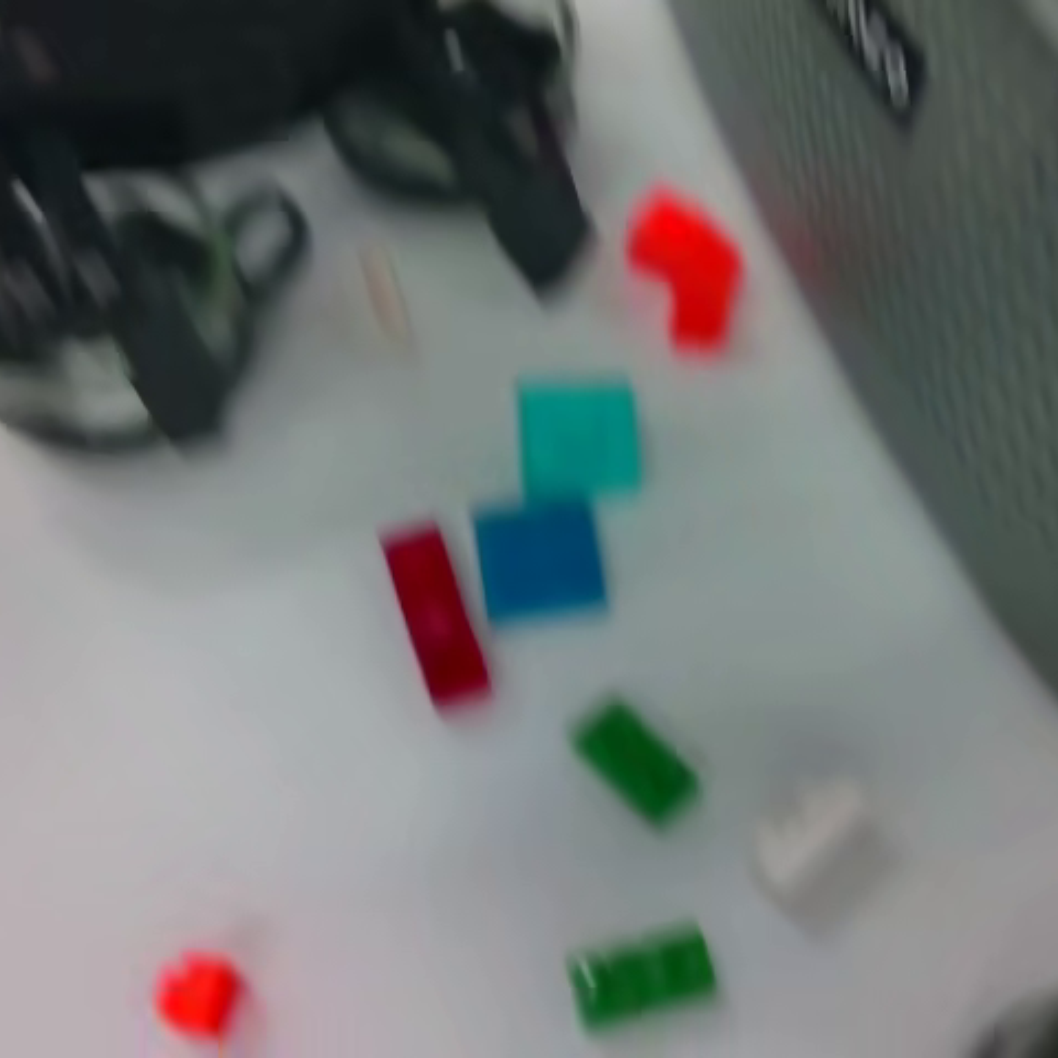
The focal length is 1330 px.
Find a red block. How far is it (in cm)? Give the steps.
Position in the image: (422, 571)
Edge pixels: (409, 532), (466, 704)
Span in the image = sqrt((466 - 409)^2 + (704 - 532)^2) = 181 px
Actual span: about 4.7 cm
Distance = focal length * actual span / span in the image = 1330 * 4.7 / 181 = 34.5 cm
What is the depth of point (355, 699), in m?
0.338
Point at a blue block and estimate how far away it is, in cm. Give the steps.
Position in the image: (538, 552)
Edge pixels: (482, 568), (598, 551)
Span in the image = sqrt((598 - 482)^2 + (568 - 551)^2) = 117 px
Actual span: about 3.1 cm
Distance = focal length * actual span / span in the image = 1330 * 3.1 / 117 = 35.2 cm
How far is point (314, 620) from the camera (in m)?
0.348
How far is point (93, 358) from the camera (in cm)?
34.1
